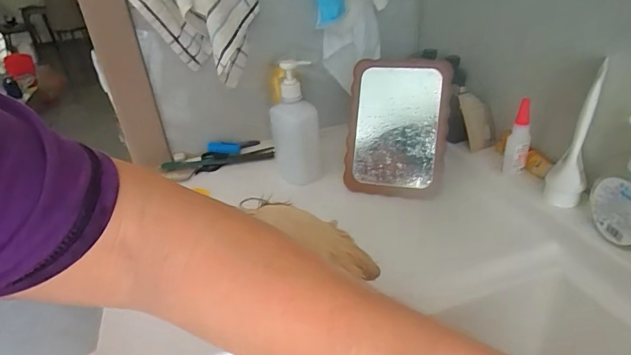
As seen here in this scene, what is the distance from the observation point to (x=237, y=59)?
26.90 inches

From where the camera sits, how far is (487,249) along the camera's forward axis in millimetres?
517

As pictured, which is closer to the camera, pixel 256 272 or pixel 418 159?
pixel 256 272

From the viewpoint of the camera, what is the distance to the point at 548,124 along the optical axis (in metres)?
0.570

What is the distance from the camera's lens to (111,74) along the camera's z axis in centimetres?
70.2

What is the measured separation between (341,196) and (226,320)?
1.440ft

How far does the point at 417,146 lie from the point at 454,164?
74mm

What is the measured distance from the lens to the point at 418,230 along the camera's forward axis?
0.555 metres

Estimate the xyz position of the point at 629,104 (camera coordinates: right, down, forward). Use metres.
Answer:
(0.399, -0.093, 0.496)

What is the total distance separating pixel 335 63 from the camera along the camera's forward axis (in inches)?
31.02

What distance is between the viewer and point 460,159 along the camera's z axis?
0.639 metres

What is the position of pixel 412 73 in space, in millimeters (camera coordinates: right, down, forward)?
(151, -162, 606)

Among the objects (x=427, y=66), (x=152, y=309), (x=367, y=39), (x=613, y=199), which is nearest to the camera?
(x=152, y=309)

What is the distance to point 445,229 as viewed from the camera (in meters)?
0.548

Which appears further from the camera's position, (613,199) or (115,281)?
(613,199)

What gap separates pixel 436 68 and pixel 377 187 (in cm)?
20.2

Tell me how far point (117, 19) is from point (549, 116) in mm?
685

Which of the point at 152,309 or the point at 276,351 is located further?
the point at 152,309

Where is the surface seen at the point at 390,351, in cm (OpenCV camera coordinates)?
(3.3, 7.6, 17.3)

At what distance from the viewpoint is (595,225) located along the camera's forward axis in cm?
46.9

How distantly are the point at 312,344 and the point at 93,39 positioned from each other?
2.253ft

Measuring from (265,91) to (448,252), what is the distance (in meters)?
0.421

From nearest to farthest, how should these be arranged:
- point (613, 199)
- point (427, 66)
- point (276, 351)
1. point (276, 351)
2. point (613, 199)
3. point (427, 66)
